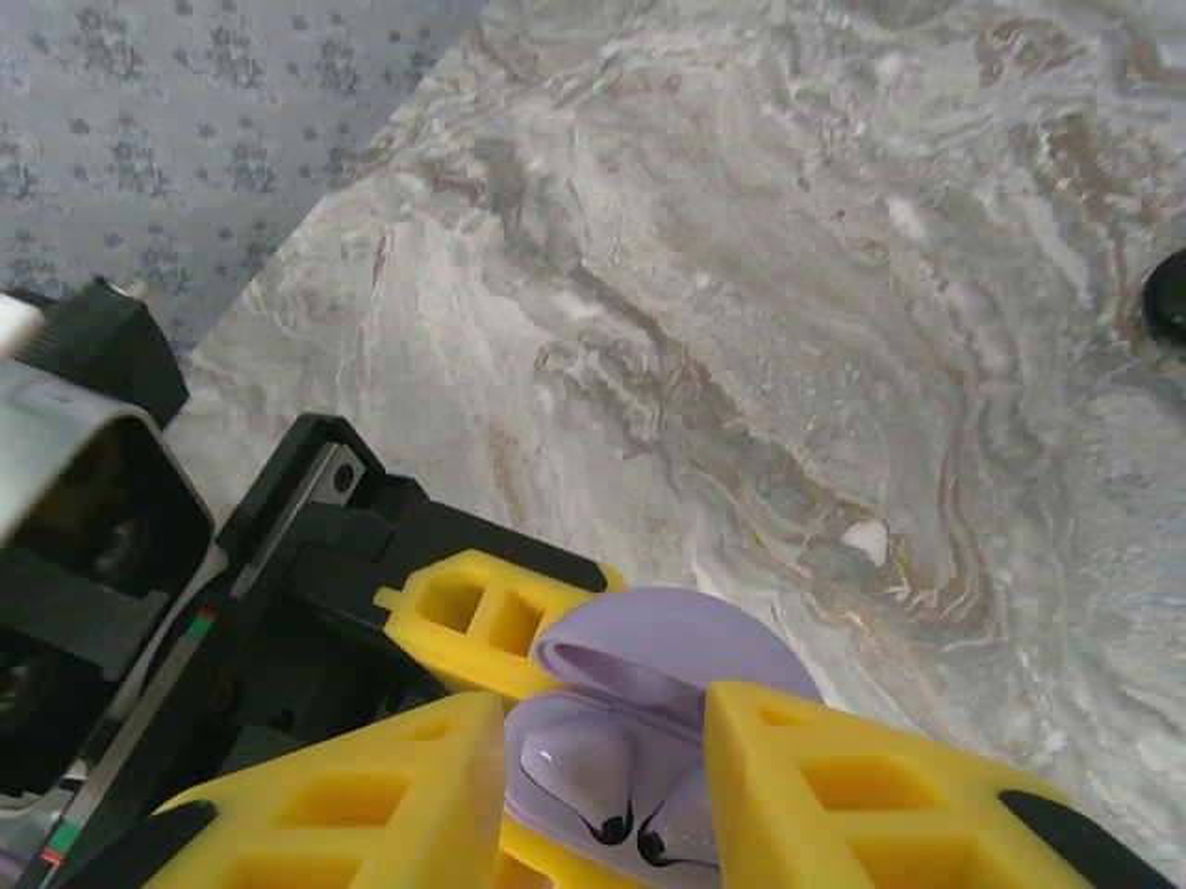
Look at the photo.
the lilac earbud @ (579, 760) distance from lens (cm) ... 10
